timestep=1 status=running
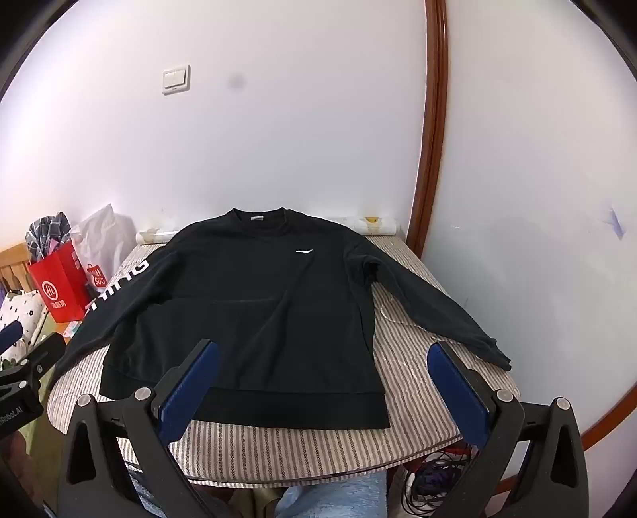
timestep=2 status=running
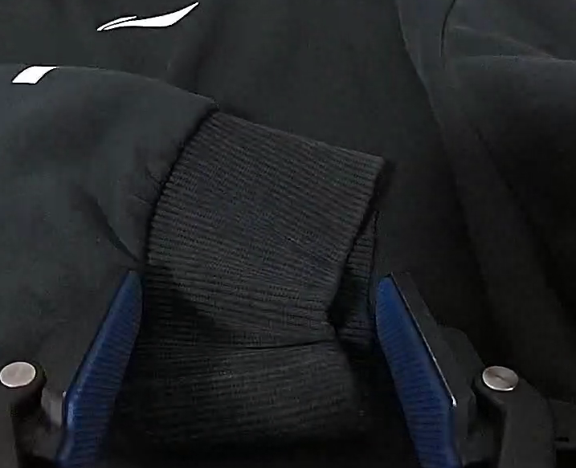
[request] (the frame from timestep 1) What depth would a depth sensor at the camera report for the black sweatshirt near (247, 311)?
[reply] 456 mm
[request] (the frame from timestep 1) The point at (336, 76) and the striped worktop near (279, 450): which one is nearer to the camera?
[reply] the striped worktop near (279, 450)
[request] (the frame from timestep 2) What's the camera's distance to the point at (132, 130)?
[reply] 133 mm
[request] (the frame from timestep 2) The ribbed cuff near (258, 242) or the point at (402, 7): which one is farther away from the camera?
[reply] the point at (402, 7)
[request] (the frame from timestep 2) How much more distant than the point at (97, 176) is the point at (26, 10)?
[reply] 71 mm
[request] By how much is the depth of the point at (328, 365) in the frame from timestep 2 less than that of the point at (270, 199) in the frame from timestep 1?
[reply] 671 mm
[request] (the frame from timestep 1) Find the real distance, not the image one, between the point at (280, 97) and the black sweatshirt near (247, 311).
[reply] 619 mm
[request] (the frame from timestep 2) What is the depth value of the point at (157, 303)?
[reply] 117 mm
